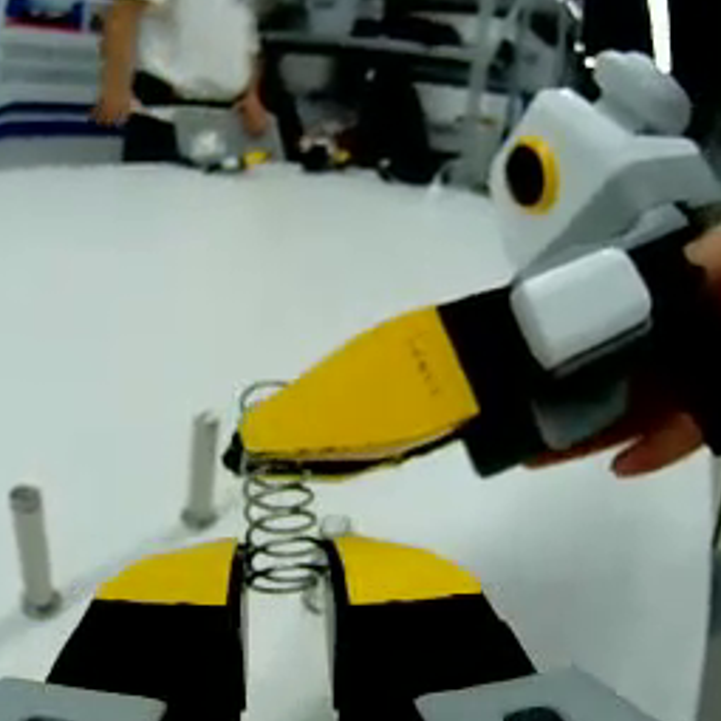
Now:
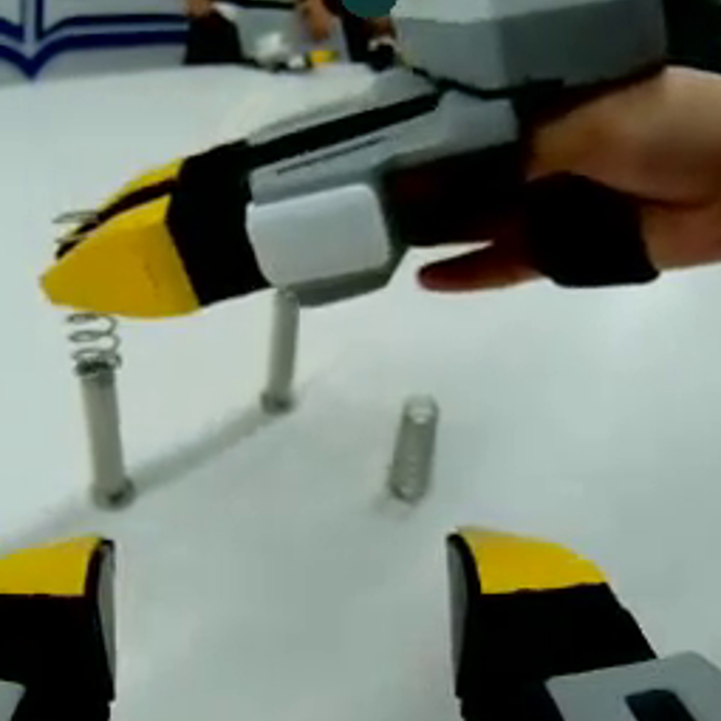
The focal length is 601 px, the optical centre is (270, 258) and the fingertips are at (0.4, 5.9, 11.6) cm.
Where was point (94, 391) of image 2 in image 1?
[23, 515]
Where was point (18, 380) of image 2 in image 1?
out of view
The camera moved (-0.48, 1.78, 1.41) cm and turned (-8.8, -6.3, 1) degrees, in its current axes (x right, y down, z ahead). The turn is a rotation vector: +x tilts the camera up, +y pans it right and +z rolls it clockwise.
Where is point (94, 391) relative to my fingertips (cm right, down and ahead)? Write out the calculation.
In image 1: (23, 515)
Lens distortion: too large to triangulate
Depth ≈ 18.1 cm
Right of the camera ≈ -5.5 cm
Down from the camera ≈ 4.2 cm
Offset = (right, down, depth) − fingertips = (-5.5, 4.2, 18.1) − (0.4, 5.9, 11.6) = (-5.9, -1.7, 6.5) cm
Between the fingers? no
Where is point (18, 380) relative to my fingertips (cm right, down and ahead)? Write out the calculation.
In image 1: out of view, so can't triangulate
Depth ≈ 26.3 cm
Right of the camera ≈ -11.9 cm
Down from the camera ≈ 5.8 cm
Offset = (right, down, depth) − fingertips = (-11.9, 5.8, 26.3) − (0.4, 5.9, 11.6) = (-12.3, -0.1, 14.7) cm
Between the fingers? no
